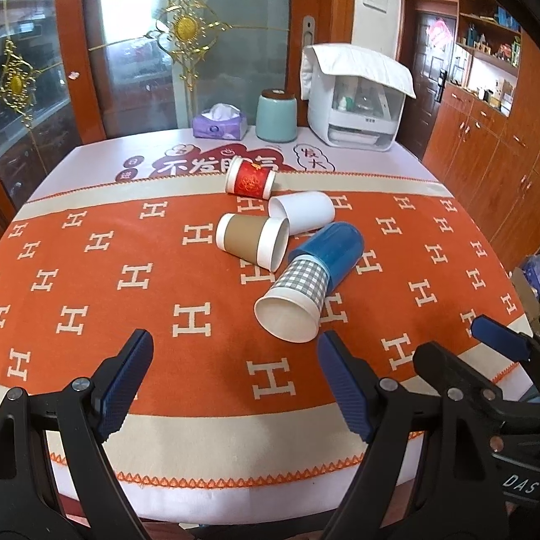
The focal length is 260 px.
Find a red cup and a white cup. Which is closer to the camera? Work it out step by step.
Red cup: at (249, 178), depth ≈ 42.1 cm
White cup: at (303, 211), depth ≈ 36.3 cm
Depths: 36.3 < 42.1
Closer: white cup
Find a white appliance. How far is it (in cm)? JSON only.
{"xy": [357, 109], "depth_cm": 54.0}
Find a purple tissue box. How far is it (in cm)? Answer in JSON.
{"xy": [221, 126], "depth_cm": 61.1}
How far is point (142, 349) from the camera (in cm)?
10.4
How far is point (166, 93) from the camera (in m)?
0.655
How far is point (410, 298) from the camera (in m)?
0.319
